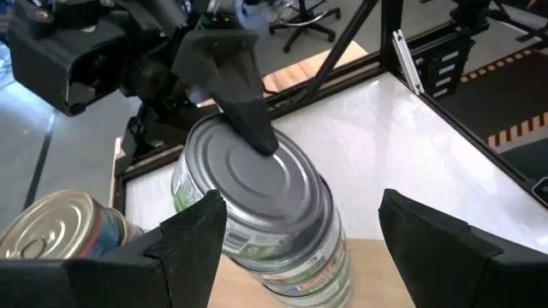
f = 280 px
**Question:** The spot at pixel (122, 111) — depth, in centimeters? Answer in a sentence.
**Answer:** I'd say 226 cm.

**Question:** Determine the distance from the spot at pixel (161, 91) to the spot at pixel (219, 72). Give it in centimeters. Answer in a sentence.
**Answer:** It's about 6 cm.

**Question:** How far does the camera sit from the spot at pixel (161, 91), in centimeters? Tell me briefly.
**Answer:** About 20 cm.

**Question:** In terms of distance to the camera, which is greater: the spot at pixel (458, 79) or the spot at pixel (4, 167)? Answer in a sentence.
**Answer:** I think the spot at pixel (4, 167).

